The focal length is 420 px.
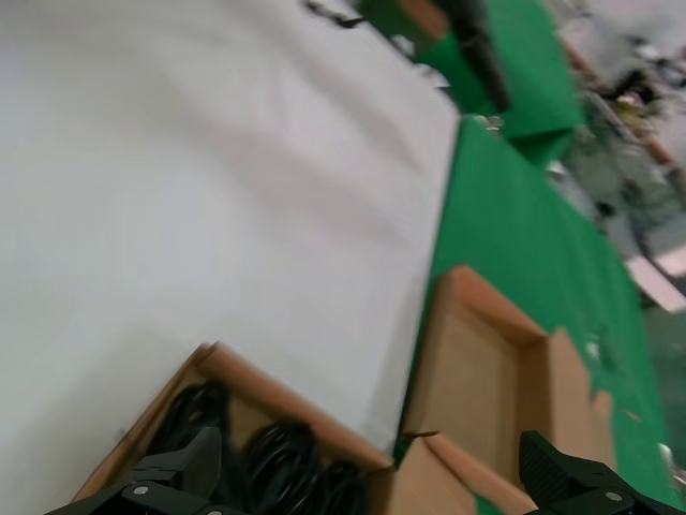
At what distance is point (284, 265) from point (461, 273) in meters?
0.250

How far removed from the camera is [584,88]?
5.255 m

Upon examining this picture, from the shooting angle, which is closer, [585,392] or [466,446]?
[466,446]

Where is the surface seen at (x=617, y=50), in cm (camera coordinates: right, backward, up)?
(323.2, -492.0, 248.2)

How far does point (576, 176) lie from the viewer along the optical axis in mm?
3652

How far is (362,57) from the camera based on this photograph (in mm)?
767

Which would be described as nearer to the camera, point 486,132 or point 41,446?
point 41,446

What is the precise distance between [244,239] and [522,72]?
127.6 cm

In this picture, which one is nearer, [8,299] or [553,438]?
[8,299]

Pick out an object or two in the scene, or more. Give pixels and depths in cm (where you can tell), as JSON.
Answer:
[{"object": "empty box", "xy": [472, 364], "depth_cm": 55.2}, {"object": "cords", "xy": [279, 462]}]

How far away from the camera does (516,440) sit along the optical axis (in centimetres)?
53.1

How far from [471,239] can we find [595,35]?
5.700 metres

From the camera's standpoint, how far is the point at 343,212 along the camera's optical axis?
0.536m

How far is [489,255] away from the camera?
0.704 meters

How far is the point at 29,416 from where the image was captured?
0.264 m

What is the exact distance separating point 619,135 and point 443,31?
4.995 m

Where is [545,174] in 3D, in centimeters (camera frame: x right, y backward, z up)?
(71.7, -149.9, 30.9)

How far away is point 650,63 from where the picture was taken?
486.2 centimetres
